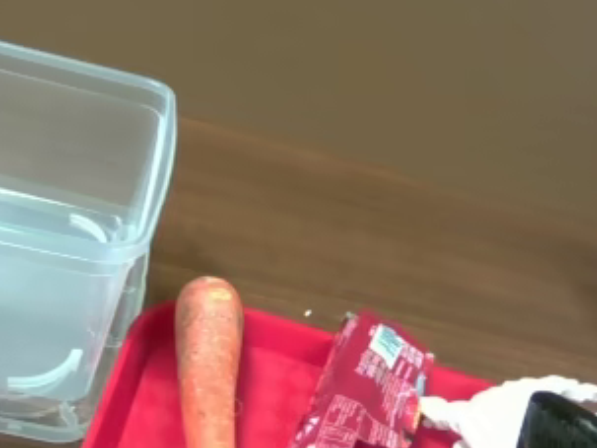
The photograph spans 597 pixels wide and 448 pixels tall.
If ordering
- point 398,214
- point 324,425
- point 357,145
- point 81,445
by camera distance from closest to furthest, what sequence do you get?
point 81,445 → point 324,425 → point 398,214 → point 357,145

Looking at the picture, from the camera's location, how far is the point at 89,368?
0.29 m

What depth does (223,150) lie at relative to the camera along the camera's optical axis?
0.58 m

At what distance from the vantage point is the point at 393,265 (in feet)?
1.66

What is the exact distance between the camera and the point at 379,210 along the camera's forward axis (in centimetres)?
57.6

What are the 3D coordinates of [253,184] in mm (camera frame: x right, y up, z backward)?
(-39, 34, -542)

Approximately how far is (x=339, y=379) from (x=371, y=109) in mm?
349

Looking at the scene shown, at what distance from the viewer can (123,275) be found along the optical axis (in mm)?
245

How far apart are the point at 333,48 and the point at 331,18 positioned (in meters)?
0.03

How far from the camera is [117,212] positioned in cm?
41.5

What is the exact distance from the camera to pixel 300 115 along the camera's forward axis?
62.1 cm

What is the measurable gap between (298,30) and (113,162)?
25.6cm

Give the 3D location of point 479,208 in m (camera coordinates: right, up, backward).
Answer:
(0.173, 0.016, -0.647)

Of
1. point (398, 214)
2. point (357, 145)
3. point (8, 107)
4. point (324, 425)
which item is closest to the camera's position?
point (324, 425)

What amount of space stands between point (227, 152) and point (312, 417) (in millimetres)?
317

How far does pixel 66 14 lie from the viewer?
1.827ft

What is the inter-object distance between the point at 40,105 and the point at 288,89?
0.28 m

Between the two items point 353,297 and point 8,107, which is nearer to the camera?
point 8,107

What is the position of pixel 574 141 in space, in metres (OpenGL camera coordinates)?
(0.263, 0.081, -0.651)

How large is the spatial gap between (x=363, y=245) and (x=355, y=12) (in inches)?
8.39

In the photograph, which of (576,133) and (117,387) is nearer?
(117,387)

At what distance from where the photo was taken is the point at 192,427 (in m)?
0.28
